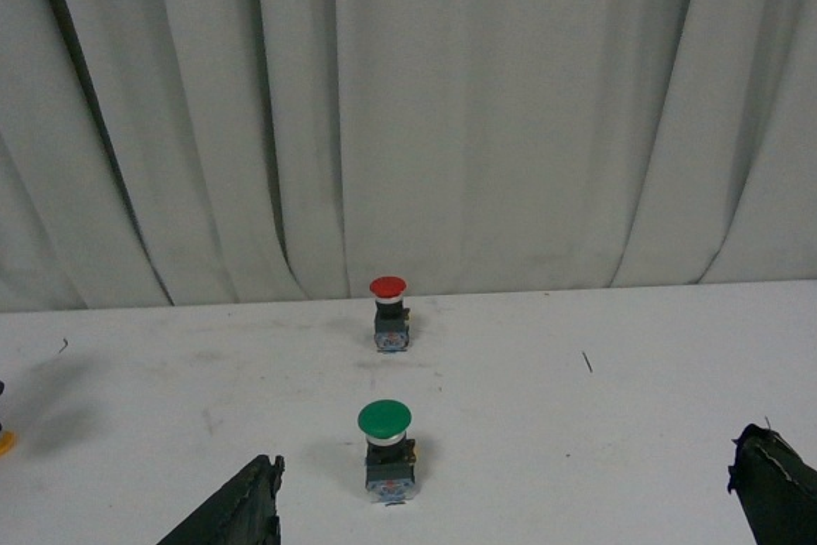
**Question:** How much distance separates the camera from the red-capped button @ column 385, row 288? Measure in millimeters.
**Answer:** 583 millimeters

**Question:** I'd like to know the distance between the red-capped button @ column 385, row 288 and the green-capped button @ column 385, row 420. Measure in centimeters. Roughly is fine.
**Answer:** 21 centimeters

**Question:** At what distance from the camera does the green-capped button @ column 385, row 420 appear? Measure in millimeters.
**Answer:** 401 millimeters

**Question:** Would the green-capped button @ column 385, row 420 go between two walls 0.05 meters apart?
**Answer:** yes

